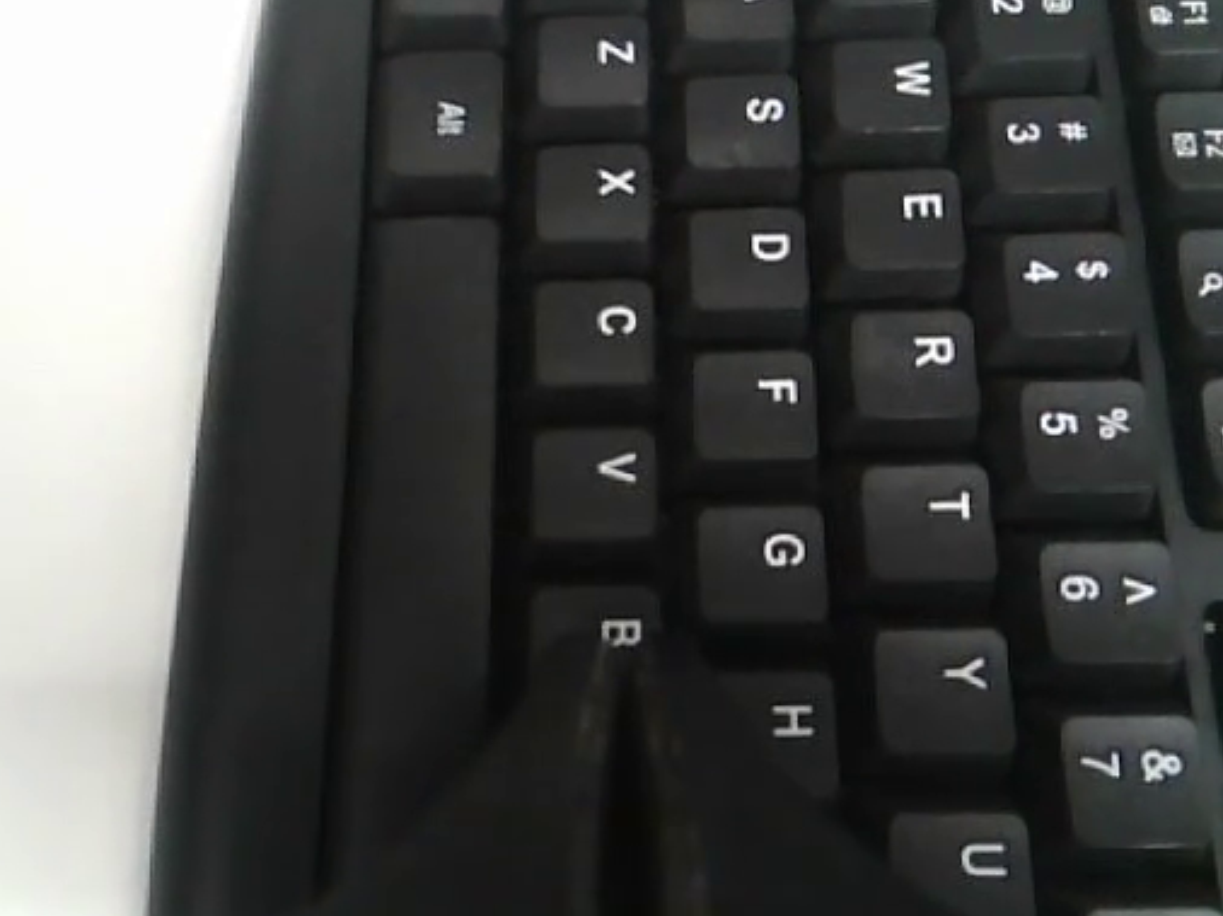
Operator: the key at (890, 225) how wide
(A) 1.4 in (B) 0.7 in
Robot: B
Operator: Estimate depth: the key at (890, 225).
(A) 5.7 in (B) 11.2 in (C) 2.9 in
Robot: A
Operator: how far is it the key at (890, 225) to the keyboard at (854, 303)
Report lengths in inches.
Robot: 0.4 in.
Operator: What's the camera depth reading for the keyboard?
(A) 5.7 in (B) 11.8 in
Robot: A
